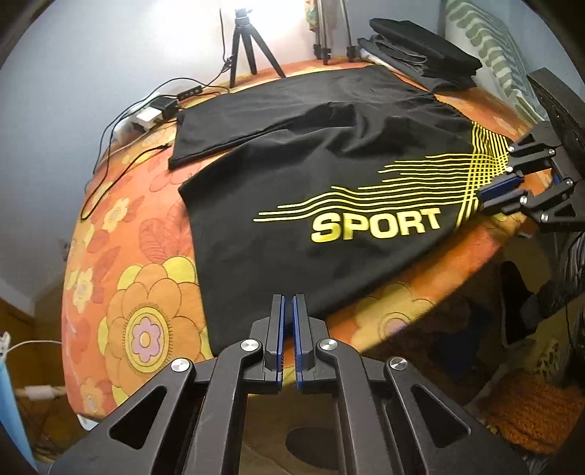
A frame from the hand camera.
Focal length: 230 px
Report the depth value at the pants near <329, 175>. [inches] Roughly is fine. The camera is separated from the pants near <329, 175> by 8 inches.
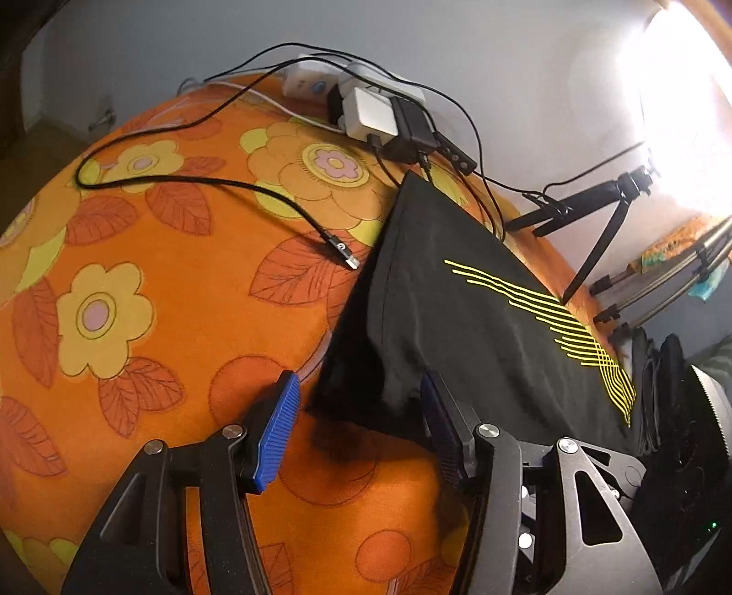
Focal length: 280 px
Report the depth value at pixel <405, 504>. [inches] Roughly is fine. The camera is separated from pixel <405, 504> by 5 inches.
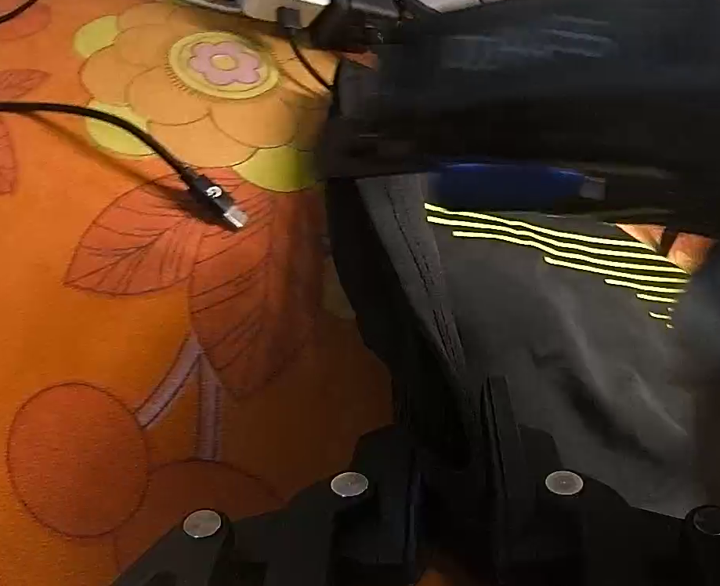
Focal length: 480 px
Report the depth value at pixel <297, 527>. [inches] Roughly is fine. The camera is separated from pixel <297, 527> by 3 inches.
